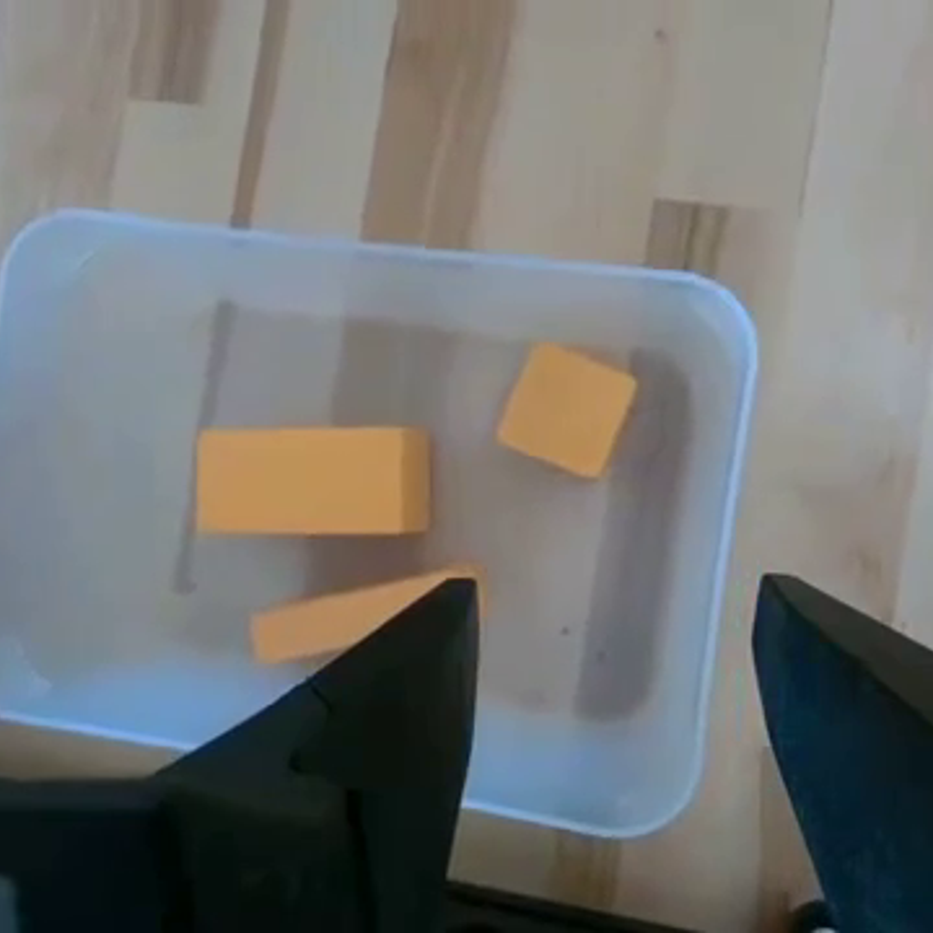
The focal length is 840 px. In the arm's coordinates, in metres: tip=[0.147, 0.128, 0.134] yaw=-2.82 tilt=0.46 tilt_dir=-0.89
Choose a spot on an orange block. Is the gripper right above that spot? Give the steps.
Orange block: at (301, 631)
Going straight down, the gripper lands at: (656, 568)
Offset right in the image ≈ -0.096 m
Offset up in the image ≈ -0.016 m
Image right, in the arm's axes = (cos(yaw), sin(yaw)) = (cos(-2.82), sin(-2.82)) = (-0.949, -0.316)
Image up, in the arm's axes = (-sin(yaw), cos(yaw)) = (0.316, -0.949)
Move = offset right × image right + offset up × image up = -0.096 × (-0.949, -0.316) + (-0.016) × (0.316, -0.949) = (0.086, 0.046) m
Goal = tip + move = (0.147, 0.128) + (0.086, 0.046) = (0.233, 0.174) m
Length of the move = √(0.086² + 0.046²) = 0.098 m
Lined up (within 0.02 m)? 0.098 ≥ 0.02, so no
